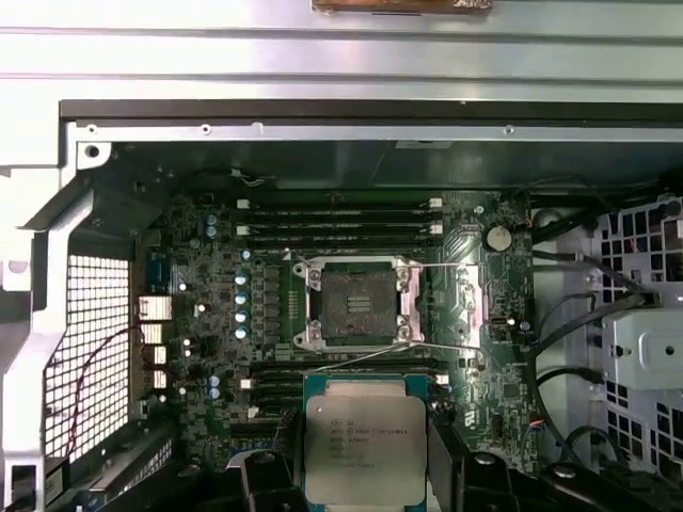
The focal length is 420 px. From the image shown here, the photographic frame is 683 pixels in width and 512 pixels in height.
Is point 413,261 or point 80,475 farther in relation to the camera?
point 413,261

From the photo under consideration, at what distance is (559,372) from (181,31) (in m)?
0.427

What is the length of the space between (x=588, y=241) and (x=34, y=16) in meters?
0.510

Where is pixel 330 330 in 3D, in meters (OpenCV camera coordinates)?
(-0.008, 0.054, 0.332)

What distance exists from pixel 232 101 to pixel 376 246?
7.05 inches

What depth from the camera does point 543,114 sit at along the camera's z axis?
0.634ft

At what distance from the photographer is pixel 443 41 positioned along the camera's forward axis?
0.369m

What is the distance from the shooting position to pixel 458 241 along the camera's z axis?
0.343 m

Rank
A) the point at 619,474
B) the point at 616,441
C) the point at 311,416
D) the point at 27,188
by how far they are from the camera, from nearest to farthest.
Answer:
1. the point at 311,416
2. the point at 27,188
3. the point at 619,474
4. the point at 616,441

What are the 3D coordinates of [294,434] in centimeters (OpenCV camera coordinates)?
(-1.5, 5.5, 13.4)

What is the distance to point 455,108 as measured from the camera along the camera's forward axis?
19.1cm

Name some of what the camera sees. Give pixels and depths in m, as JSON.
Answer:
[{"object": "uncovered socket", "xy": [352, 304], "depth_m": 0.335}, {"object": "cpu", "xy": [365, 442], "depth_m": 0.149}]

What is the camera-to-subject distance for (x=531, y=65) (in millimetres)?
372

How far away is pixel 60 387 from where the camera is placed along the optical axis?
0.201 metres

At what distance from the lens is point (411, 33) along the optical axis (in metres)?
0.368

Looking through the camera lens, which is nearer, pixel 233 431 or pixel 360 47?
pixel 233 431

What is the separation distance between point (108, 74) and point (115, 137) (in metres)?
0.221

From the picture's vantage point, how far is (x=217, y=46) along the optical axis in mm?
359
